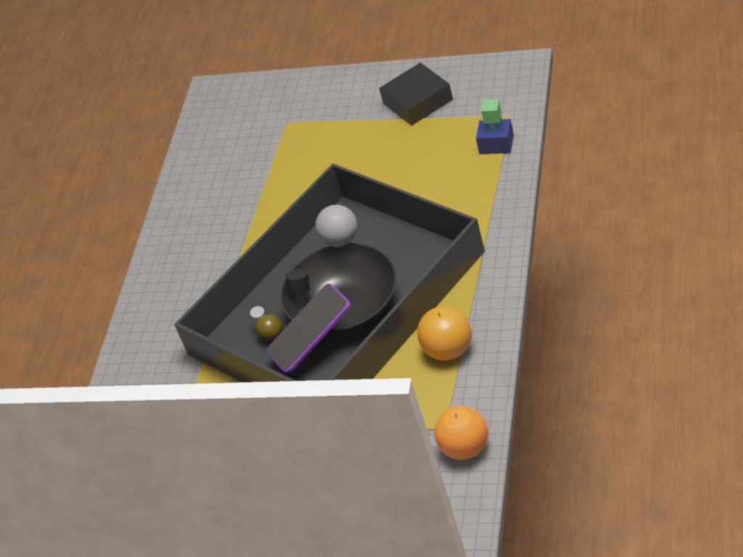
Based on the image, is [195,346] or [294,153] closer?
[195,346]

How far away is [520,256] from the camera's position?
8.231 ft

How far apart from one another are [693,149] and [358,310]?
54.98 inches

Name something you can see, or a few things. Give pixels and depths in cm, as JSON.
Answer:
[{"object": "coin", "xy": [257, 312], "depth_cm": 248.6}, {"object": "block", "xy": [495, 138], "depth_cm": 265.6}]

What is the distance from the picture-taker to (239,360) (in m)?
2.40

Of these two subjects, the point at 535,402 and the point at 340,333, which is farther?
the point at 535,402

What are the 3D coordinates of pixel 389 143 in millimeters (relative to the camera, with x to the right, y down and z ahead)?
(31, -235, 2760)

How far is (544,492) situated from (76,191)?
1563 mm

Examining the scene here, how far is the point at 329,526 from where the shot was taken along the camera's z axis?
73.16 inches

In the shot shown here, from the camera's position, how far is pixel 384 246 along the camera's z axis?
8.477 feet

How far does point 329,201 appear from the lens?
2.66m

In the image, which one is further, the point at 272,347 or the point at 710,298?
the point at 710,298

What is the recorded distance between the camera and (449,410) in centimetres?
224.3

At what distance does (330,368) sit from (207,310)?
230mm

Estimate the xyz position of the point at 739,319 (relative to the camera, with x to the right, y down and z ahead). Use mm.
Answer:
(753, 84, 3247)

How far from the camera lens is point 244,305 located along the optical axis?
256.0cm

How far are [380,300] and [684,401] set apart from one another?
91.2 centimetres

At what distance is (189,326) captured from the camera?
248.6cm
